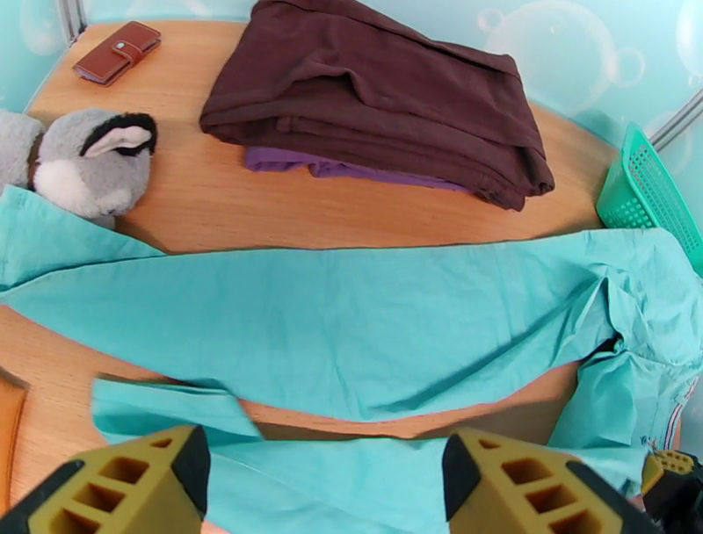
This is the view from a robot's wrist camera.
**Question:** Looking at this photo, what's the depth of the plush toy at pixel (88, 163)? Give it in centimetres.
**Answer:** About 20.8 centimetres from the camera.

**Question:** Looking at this photo, what's the depth of pixel (474, 228)? Give it in centimetres.
**Answer:** About 36.8 centimetres from the camera.

**Question:** Looking at this photo, what's the depth of pixel (37, 215)? Give it in centimetres.
**Answer:** About 20.1 centimetres from the camera.

**Question:** Looking at this photo, what's the depth of pixel (196, 92)? Give it in centimetres.
**Answer:** About 35.4 centimetres from the camera.

**Question:** Looking at this photo, what's the depth of pixel (68, 24)? Give it in centimetres.
**Answer:** About 35.9 centimetres from the camera.

**Question:** Looking at this photo, what's the depth of pixel (263, 310)? Give it in centimetres.
**Answer:** About 28.5 centimetres from the camera.

